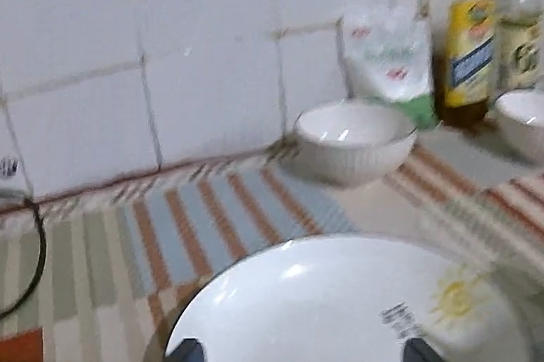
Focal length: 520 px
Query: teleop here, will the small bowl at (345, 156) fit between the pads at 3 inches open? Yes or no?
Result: no
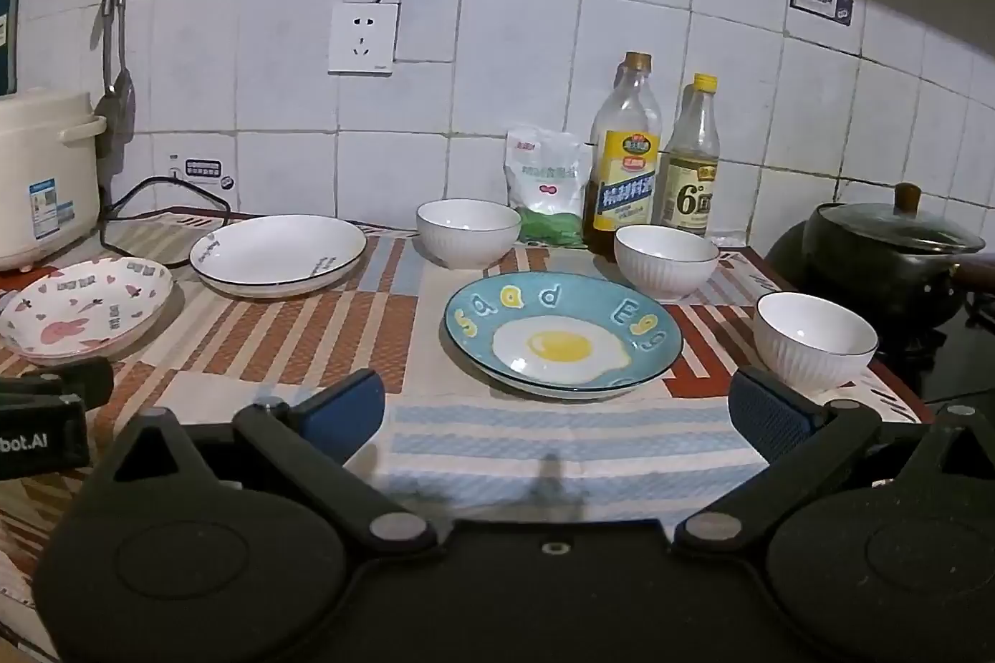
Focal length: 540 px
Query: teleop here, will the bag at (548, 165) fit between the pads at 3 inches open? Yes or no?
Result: no
